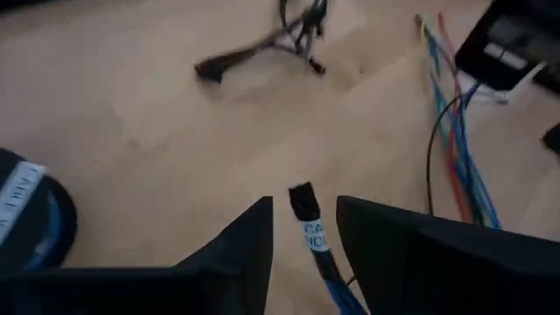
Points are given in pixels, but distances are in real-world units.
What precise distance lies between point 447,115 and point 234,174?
203 millimetres

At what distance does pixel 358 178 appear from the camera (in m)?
0.202

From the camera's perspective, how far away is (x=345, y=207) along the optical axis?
0.310ft

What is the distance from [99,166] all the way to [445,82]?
0.296m

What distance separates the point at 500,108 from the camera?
0.924ft

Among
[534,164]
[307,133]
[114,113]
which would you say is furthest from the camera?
[534,164]

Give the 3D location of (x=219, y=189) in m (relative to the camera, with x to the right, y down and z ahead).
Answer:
(-0.038, 0.018, 0.172)

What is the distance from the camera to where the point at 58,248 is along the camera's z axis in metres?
0.132

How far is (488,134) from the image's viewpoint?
262mm

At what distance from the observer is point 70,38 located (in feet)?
0.600

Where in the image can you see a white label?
(315, 235)

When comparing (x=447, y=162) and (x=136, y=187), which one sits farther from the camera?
(x=447, y=162)

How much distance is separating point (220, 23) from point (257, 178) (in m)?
0.131

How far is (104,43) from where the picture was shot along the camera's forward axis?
7.41 inches

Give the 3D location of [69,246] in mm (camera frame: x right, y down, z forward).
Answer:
(-106, 43, 140)

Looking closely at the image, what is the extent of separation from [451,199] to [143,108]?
0.765ft

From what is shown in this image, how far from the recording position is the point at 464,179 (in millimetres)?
231

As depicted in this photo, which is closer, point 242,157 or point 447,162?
point 242,157
